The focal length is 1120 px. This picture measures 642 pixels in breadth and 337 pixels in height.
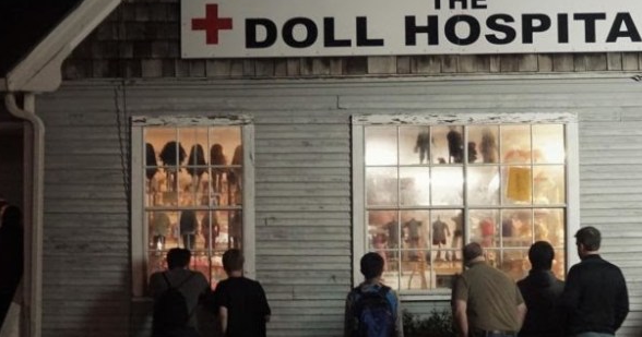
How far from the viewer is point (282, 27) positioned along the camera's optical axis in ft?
35.9

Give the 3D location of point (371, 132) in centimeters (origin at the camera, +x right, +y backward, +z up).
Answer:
(50, -1094, 35)

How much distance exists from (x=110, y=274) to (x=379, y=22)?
358 centimetres

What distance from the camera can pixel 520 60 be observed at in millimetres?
10840

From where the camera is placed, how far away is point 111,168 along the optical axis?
1100cm

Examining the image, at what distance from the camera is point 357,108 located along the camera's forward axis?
10.9m

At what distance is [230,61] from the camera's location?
36.1 ft

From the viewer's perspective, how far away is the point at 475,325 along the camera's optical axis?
9444 millimetres

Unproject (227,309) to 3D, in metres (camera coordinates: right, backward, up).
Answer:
(-0.82, -9.87, -1.24)

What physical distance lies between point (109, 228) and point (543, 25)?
183 inches

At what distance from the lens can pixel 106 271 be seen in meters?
10.9

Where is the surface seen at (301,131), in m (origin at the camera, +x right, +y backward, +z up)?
(-0.19, -10.92, 0.36)

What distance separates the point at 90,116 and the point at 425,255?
355 centimetres

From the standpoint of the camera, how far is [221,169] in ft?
36.2

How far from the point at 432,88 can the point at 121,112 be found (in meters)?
3.05

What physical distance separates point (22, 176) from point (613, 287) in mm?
7035

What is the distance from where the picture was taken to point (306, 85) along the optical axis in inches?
431

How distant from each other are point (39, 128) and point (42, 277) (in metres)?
1.45
